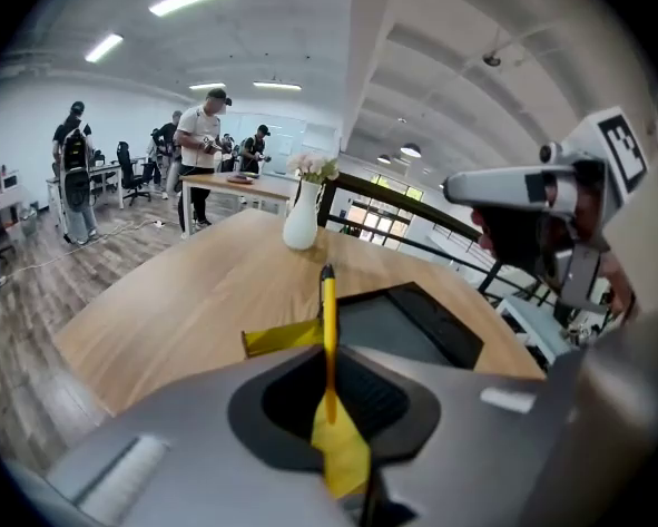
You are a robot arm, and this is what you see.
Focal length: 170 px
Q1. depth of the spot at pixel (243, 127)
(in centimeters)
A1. About 373.4 centimeters

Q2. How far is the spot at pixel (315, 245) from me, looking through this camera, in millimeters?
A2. About 570 millimeters

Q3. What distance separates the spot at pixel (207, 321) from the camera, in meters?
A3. About 0.219 meters

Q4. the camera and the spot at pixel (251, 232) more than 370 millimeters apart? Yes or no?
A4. Yes

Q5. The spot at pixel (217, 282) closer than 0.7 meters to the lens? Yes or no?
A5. Yes

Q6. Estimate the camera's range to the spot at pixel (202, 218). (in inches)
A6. About 71.0 inches

